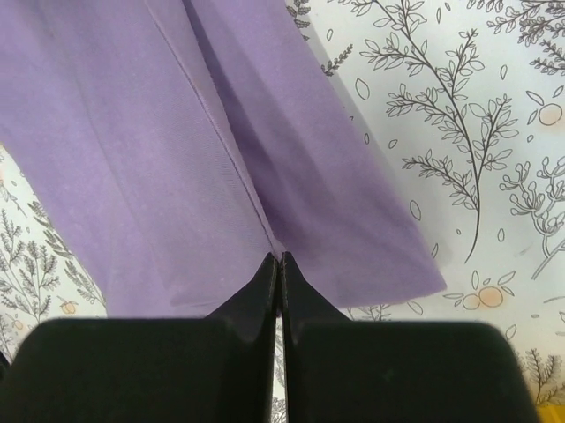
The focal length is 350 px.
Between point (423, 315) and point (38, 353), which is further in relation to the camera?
point (423, 315)

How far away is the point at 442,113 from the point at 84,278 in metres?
0.263

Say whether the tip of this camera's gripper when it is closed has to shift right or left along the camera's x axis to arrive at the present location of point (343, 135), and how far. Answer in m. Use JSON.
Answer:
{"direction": "right", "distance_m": 0.030}

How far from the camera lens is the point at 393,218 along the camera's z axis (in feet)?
0.560

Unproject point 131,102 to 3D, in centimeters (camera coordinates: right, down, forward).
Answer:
(-8.3, -6.2, 18.8)

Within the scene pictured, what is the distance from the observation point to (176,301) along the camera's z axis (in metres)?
0.225

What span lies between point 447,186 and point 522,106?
46 millimetres

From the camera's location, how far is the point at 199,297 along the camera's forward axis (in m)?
0.217

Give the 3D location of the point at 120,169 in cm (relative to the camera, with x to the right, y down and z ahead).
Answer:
(-9.7, -2.7, 20.5)

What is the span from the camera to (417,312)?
19.7cm

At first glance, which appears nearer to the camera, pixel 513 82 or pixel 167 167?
pixel 513 82

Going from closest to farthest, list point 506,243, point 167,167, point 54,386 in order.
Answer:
1. point 54,386
2. point 506,243
3. point 167,167

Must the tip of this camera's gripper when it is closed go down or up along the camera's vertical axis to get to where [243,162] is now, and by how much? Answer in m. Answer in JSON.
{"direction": "up", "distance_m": 0.046}

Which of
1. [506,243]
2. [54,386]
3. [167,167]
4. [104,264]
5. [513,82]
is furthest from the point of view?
[104,264]

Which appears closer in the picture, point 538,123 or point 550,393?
point 538,123

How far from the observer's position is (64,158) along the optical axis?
8.76 inches

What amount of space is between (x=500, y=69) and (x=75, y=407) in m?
0.183

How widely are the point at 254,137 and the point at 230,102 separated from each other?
0.021m

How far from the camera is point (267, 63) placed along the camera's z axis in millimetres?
162

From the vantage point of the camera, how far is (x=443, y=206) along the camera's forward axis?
17.5 cm

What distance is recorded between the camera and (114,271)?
236 millimetres

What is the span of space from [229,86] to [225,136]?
0.024 meters

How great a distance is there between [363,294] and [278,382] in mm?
118

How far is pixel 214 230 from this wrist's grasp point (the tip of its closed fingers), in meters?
0.061

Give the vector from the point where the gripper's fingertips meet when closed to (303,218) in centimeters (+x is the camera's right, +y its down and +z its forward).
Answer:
(1.2, -1.7, 3.4)

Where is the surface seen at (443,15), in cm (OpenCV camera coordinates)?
(7.0, -8.7, 14.9)

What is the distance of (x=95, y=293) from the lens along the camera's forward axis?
261 millimetres
